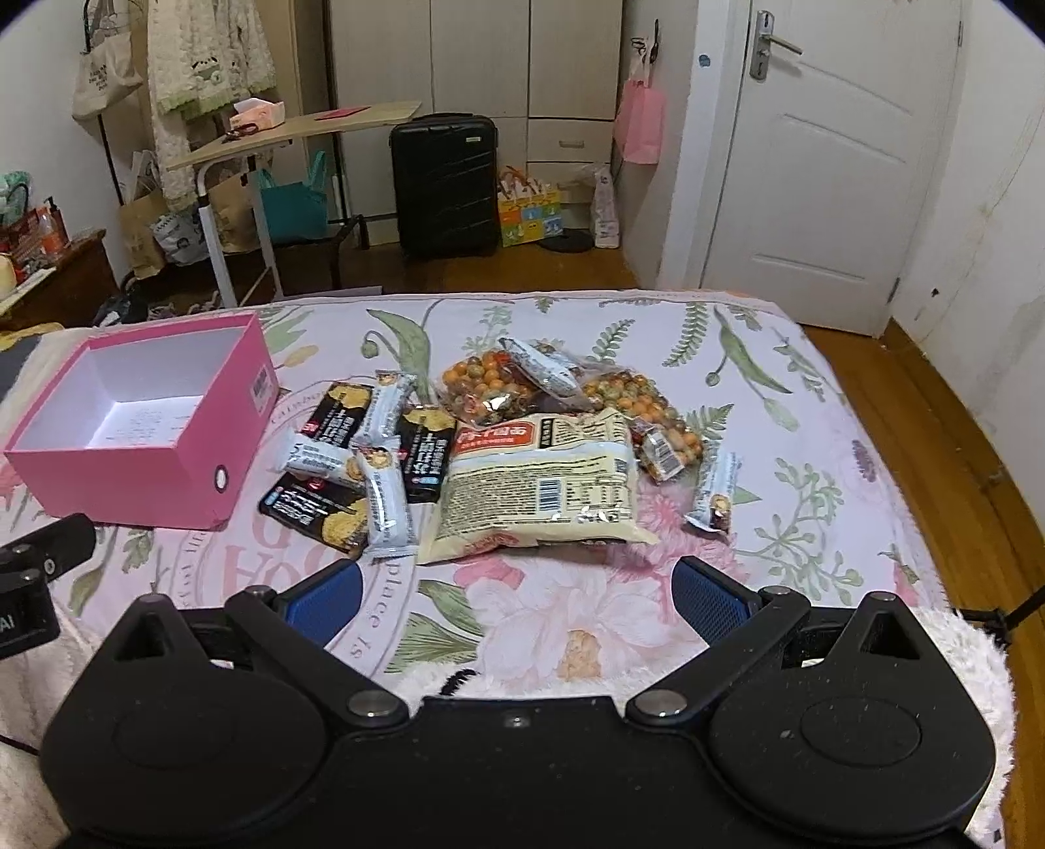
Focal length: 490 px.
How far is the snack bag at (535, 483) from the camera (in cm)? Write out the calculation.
Physical size ~ 15.5 cm
Edge pixels: (443, 492), (636, 475)
Size in pixels = sqrt((636 - 443)**2 + (492 - 475)**2) = 194 px
Depth = focal length * physical size / size in pixels = 490 * 15.5 / 194 = 39.1 cm
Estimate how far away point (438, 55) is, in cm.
127.0
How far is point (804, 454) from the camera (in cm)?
44.2
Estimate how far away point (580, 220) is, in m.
1.828
